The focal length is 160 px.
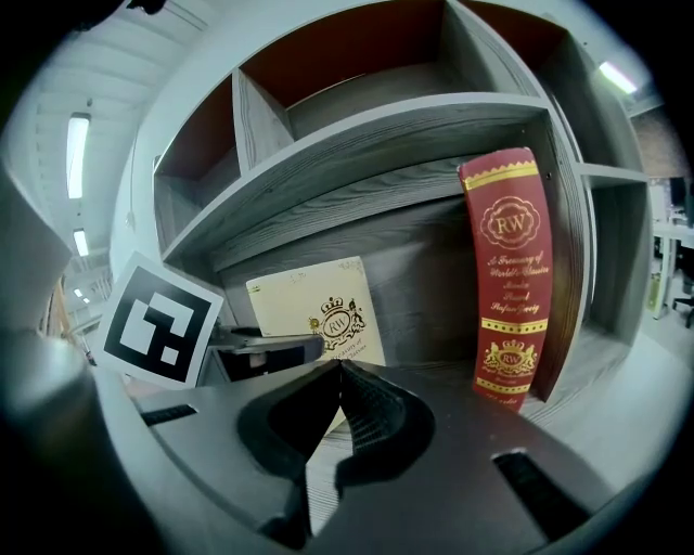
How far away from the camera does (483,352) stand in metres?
0.098

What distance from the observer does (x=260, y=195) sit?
170 millimetres

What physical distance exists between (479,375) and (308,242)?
0.284m

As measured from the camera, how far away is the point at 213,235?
9.22 inches

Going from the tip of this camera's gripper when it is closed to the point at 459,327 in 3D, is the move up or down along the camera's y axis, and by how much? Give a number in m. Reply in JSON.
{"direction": "down", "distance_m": 0.032}

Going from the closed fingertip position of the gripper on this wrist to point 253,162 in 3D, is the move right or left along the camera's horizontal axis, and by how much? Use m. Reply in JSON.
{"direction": "left", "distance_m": 0.090}

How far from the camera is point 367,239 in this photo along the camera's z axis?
0.247 m

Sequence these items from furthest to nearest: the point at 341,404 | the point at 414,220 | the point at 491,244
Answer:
the point at 414,220 > the point at 341,404 > the point at 491,244

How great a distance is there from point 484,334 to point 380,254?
0.177 metres

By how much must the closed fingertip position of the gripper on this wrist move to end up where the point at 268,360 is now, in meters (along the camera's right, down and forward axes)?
(-0.057, 0.015, 0.011)

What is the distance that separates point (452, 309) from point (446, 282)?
48mm

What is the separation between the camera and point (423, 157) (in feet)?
0.545

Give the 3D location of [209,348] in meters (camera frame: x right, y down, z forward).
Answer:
(-0.084, 0.044, 0.078)

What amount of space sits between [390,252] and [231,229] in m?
0.271

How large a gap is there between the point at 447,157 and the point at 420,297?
0.678 ft

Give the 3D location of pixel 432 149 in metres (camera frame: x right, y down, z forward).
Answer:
(0.096, -0.145, 0.146)

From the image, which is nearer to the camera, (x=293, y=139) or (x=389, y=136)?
(x=389, y=136)

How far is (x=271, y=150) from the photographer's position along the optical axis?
6.53 inches

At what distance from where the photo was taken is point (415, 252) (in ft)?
0.760

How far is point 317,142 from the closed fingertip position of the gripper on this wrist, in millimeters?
161

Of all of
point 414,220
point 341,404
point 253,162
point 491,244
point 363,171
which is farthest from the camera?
point 414,220

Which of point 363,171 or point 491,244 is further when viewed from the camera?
point 363,171

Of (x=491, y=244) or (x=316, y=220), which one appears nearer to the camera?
(x=491, y=244)

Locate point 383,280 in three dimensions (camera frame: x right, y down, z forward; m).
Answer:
(0.057, 0.005, 0.255)

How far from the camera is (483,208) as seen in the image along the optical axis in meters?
0.077

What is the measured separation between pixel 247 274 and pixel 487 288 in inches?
15.41

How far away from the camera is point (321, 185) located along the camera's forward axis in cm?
19.7
